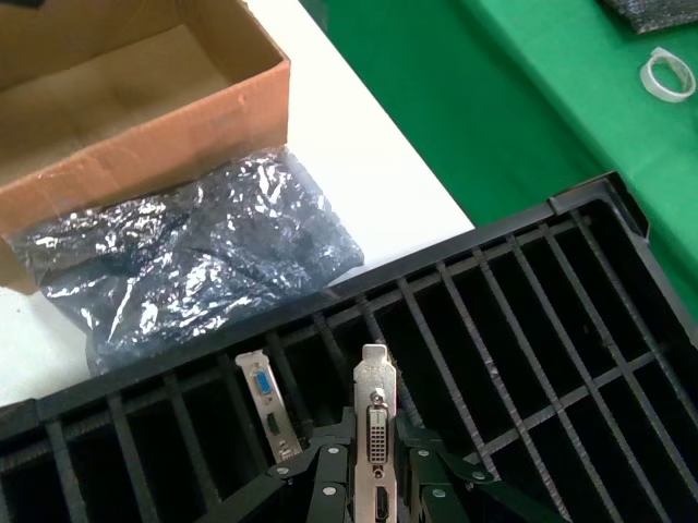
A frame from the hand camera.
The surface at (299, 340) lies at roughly 33cm from the camera.
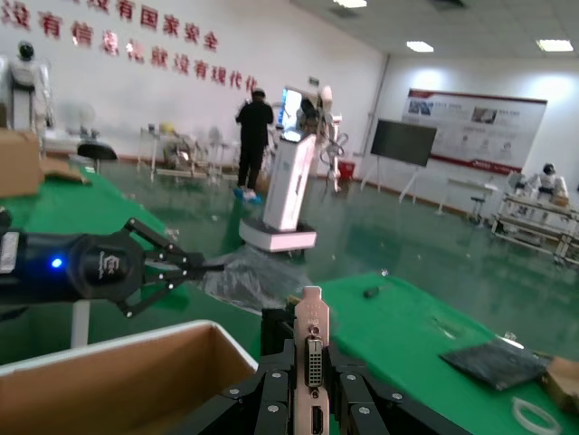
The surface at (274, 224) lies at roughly 333cm from the camera.
